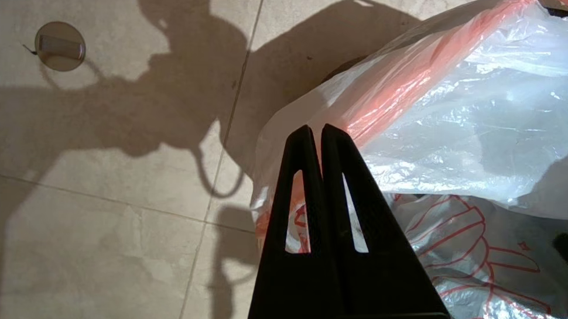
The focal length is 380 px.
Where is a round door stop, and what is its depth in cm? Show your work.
Pixel: (59, 47)
Endpoints: (43, 63), (77, 29)
Span in pixels = sqrt((77 - 43)^2 + (63 - 29)^2) = 48 px
True span ≈ 6.0 cm
Depth = focal length * true span / span in pixels = 380 * 6.0 / 48 = 47.5 cm
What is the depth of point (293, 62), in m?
0.496
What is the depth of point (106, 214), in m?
0.527
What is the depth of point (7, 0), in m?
0.460
